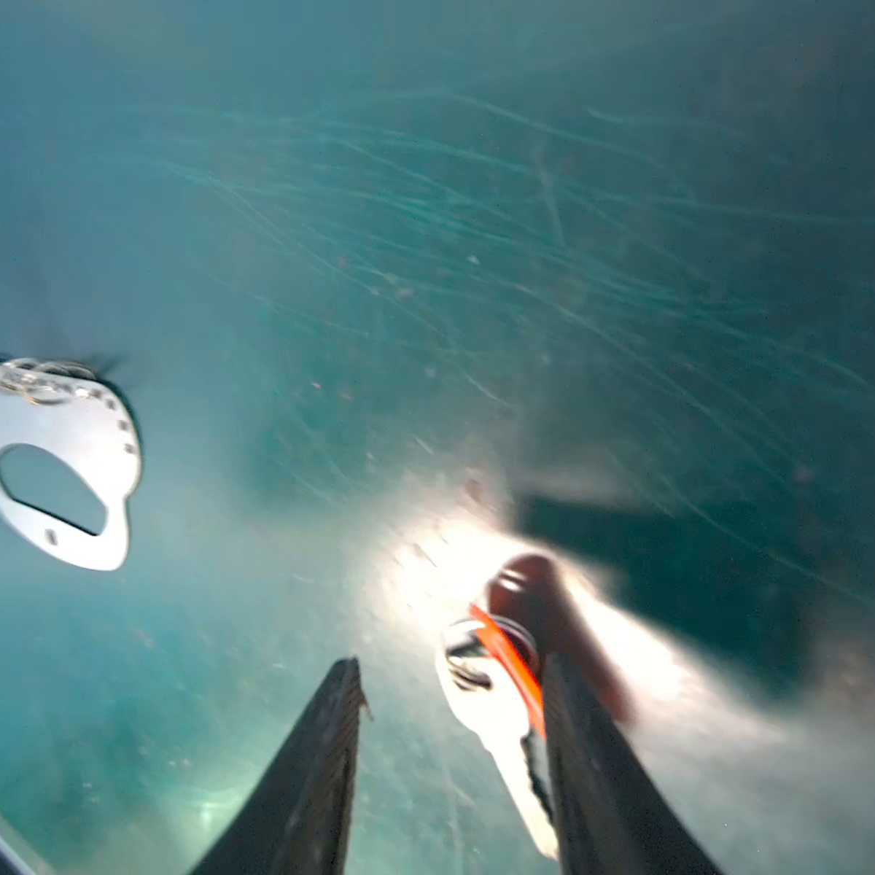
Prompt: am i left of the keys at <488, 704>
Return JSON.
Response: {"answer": true}

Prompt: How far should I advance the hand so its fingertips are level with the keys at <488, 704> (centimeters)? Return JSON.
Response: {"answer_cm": 1.7}

